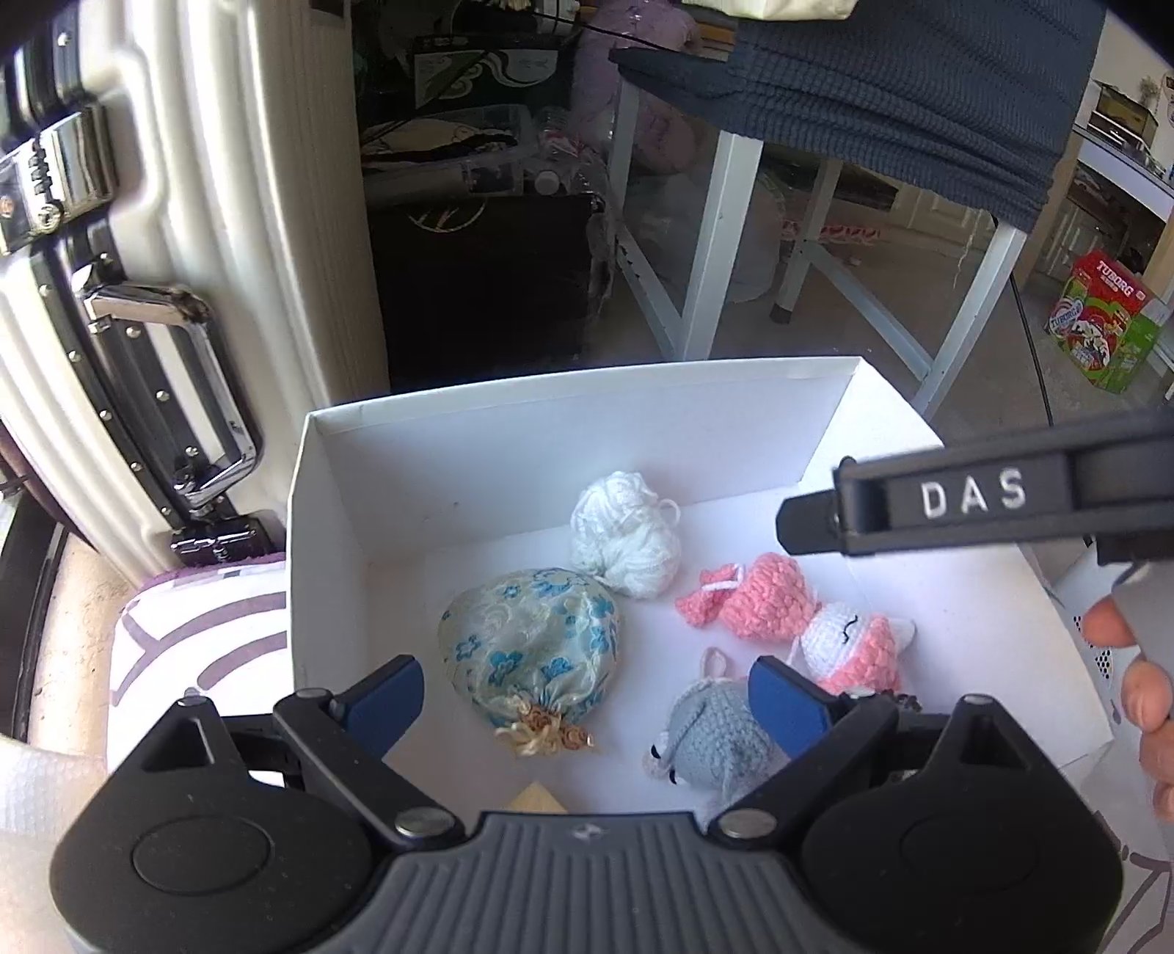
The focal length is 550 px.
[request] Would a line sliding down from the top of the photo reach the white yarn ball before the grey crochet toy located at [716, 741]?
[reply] yes
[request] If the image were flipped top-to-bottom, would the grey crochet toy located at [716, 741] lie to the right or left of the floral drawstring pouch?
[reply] right
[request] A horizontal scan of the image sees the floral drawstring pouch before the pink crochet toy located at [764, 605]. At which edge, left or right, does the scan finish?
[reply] right
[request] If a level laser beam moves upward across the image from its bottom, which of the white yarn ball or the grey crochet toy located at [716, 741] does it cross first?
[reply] the grey crochet toy
